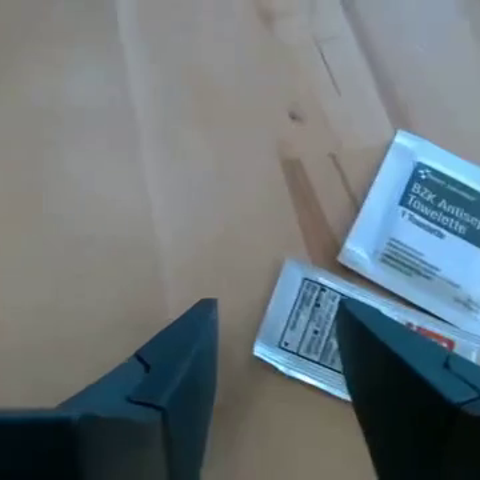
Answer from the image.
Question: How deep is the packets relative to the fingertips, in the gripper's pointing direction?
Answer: 3.7 cm

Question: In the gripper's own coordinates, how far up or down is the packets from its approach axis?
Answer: up 1.1 cm

